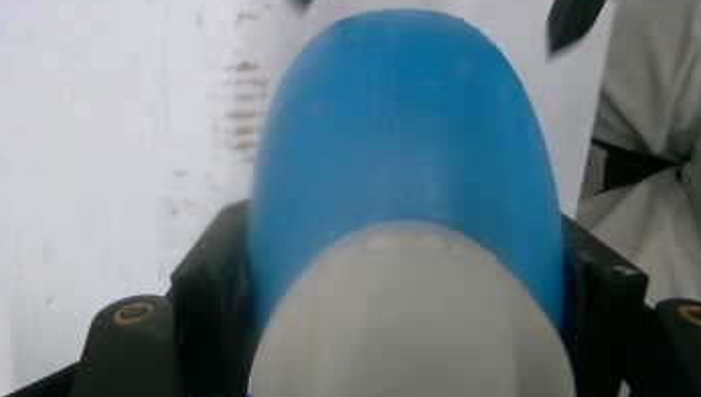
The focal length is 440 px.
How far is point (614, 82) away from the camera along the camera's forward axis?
408mm

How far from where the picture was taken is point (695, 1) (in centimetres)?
37.8

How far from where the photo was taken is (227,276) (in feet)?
0.253

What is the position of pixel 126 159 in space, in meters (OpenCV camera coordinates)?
(-0.174, -0.031, 0.339)

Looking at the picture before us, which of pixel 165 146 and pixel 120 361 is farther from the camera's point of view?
pixel 165 146

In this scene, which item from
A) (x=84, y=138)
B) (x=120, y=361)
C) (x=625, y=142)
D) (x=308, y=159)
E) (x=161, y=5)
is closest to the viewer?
(x=120, y=361)

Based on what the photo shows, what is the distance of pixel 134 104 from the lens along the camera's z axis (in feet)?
1.087

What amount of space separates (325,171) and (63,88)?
346 millimetres

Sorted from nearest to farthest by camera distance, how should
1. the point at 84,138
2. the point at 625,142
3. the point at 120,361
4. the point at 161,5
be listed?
the point at 120,361, the point at 161,5, the point at 84,138, the point at 625,142

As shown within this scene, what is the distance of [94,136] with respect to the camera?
0.340 m

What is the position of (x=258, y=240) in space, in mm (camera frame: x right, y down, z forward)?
(-18, 8, 85)

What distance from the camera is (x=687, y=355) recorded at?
0.206ft

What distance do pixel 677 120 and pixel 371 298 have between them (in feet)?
1.549

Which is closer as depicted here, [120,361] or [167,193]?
[120,361]

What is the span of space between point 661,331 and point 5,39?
17.30 inches

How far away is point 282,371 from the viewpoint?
6.2 cm

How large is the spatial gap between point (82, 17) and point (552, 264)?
1.217ft

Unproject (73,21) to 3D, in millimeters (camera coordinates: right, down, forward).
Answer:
(-207, -132, 328)

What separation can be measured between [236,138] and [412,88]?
260 millimetres

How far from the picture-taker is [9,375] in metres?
0.389

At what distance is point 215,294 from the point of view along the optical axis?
7.3 cm

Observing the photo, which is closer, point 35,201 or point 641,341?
point 641,341
